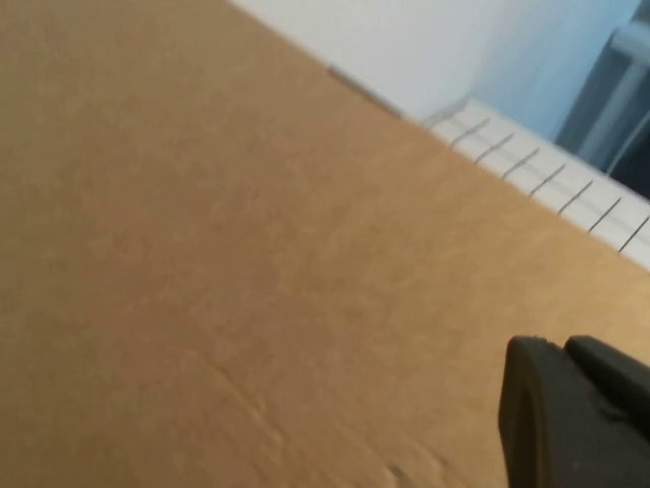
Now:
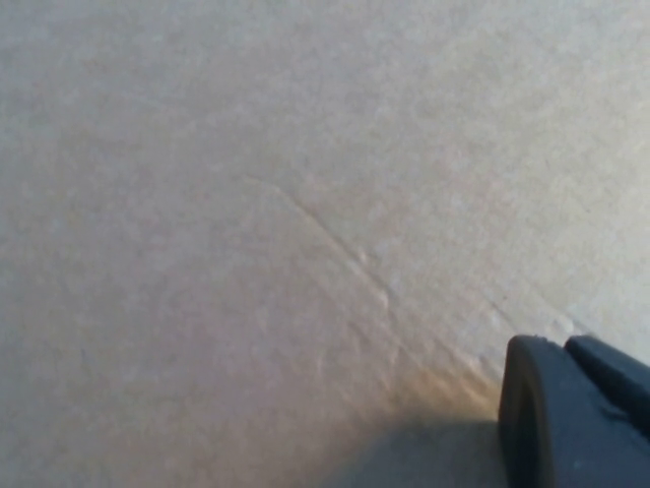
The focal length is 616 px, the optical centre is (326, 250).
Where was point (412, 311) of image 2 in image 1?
[301, 448]
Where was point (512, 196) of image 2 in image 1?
[380, 350]
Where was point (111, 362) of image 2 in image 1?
out of view
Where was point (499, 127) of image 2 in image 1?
[370, 296]
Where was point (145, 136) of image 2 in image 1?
[89, 317]
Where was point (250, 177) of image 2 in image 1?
[172, 345]
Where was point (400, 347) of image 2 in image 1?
[291, 478]
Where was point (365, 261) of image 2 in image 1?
[263, 409]
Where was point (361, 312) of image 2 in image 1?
[259, 451]
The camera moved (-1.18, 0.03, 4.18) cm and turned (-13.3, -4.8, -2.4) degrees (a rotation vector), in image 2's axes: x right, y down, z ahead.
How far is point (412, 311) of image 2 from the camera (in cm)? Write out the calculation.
Match in image 1: (301, 448)
Lens distortion: small
Without the rotation = (301, 448) rotated by (13.3, 4.8, 2.4) degrees = (348, 299)
Shift in x = 348 - 412 = -64 px
Pixels from centre = 348 - 326 = 22 px
Depth = (focal length × move right - pixels from centre × move ahead) / shift = (616 × (-1.18) - 22 × 4.18) / (-64) = (-726.88 - 91.96) / (-64) = -818.84 / (-64) = 12.8 cm
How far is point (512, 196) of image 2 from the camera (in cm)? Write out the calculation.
Match in image 1: (380, 350)
Lens distortion: small
Without the rotation = (380, 350) rotated by (13.3, 4.8, 2.4) degrees = (431, 210)
Shift in x = 431 - 512 = -81 px
Pixels from centre = 431 - 326 = 105 px
Depth = (focal length × move right - pixels from centre × move ahead) / shift = (616 × (-1.18) - 105 × 4.18) / (-81) = (-726.88 - 438.9) / (-81) = -1165.78 / (-81) = 14.4 cm
